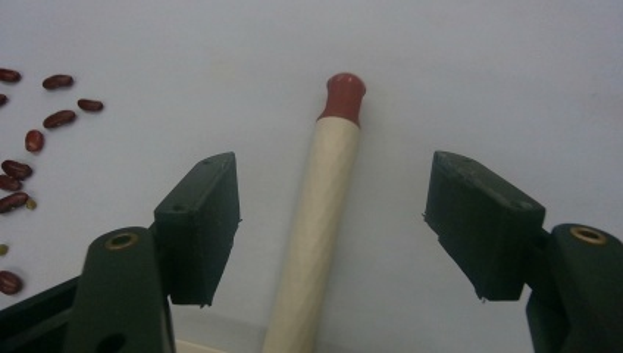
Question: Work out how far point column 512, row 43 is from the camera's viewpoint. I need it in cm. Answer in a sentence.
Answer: Point column 512, row 43 sits 20.3 cm from the camera.

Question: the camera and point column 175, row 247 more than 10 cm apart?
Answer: no

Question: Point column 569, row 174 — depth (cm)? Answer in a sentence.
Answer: Along the camera's viewing axis, point column 569, row 174 is 17.1 cm out.

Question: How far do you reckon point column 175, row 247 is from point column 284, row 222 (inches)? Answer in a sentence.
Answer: The direct distance between point column 175, row 247 and point column 284, row 222 works out to 3.7 in.

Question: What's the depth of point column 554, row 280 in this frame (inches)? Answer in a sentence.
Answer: The camera sees point column 554, row 280 at a depth of 2.4 in.

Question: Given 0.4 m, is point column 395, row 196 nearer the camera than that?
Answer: yes

